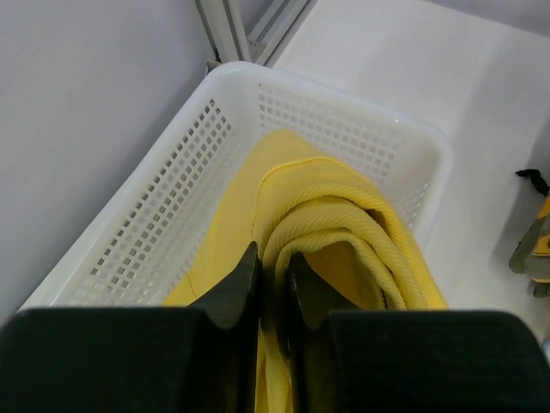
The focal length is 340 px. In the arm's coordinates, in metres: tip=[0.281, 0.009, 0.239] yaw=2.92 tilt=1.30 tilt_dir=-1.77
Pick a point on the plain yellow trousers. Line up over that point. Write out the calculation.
Plain yellow trousers: pixel (326, 206)
Spot straight below the gripper: (273, 249)
Offset right in the image ≈ 0.023 m
Offset up in the image ≈ 0.006 m
Image right, in the arm's axes = (cos(yaw), sin(yaw)) = (cos(2.92), sin(2.92)) = (-0.976, 0.220)
Image up, in the arm's axes = (-sin(yaw), cos(yaw)) = (-0.220, -0.976)
Move = offset right · image right + offset up · image up = 0.023 · (-0.976, 0.220) + 0.006 · (-0.220, -0.976) = (-0.024, -0.001) m
New position = tip + move = (0.281, 0.009) + (-0.024, -0.001) = (0.257, 0.008) m
Length of the move = √((-0.024)² + (-0.001)²) = 0.024 m
Already lined up (within 0.02 m)? 0.024 ≥ 0.02, so no
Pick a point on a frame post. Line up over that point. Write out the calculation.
Frame post: pixel (229, 26)
Spot straight below the gripper: (273, 249)
Offset right in the image ≈ -0.061 m
Offset up in the image ≈ 0.283 m
Image right, in the arm's axes = (cos(yaw), sin(yaw)) = (cos(2.92), sin(2.92)) = (-0.976, 0.220)
Image up, in the arm's axes = (-sin(yaw), cos(yaw)) = (-0.220, -0.976)
Move = offset right · image right + offset up · image up = -0.061 · (-0.976, 0.220) + 0.283 · (-0.220, -0.976) = (-0.003, -0.290) m
New position = tip + move = (0.281, 0.009) + (-0.003, -0.290) = (0.278, -0.281) m
Length of the move = √((-0.003)² + (-0.290)²) = 0.290 m
Already lined up (within 0.02 m)? 0.290 ≥ 0.02, so no
